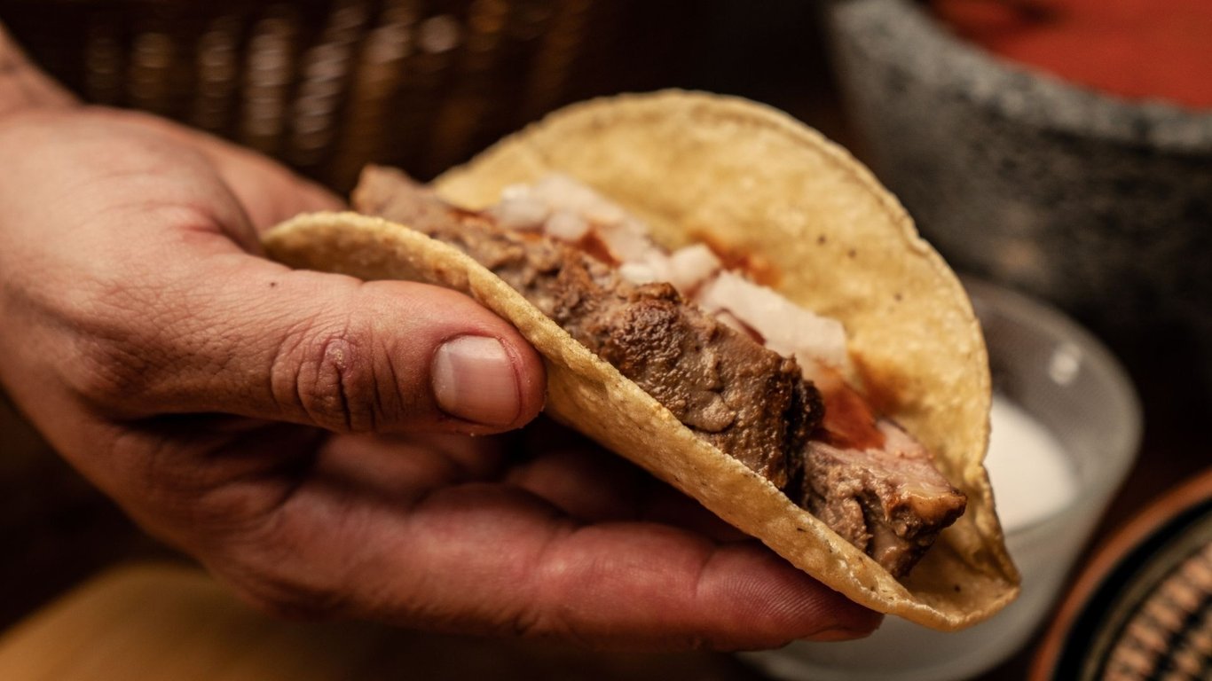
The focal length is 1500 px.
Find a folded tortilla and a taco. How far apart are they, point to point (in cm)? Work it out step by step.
Folded tortilla: at (804, 261), depth ≈ 27.0 cm
Taco: at (695, 340), depth ≈ 23.6 cm
Difference across the image ≈ 2.6 cm
Depth difference = 27.0 - 23.6 = 3.4 cm
Straight-line distance = √(difference across the image² + depth difference²) = √(2.6² + 3.4²) = 4.3 cm
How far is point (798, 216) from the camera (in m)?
0.268
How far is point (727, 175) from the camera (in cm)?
27.8
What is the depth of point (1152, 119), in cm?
31.2
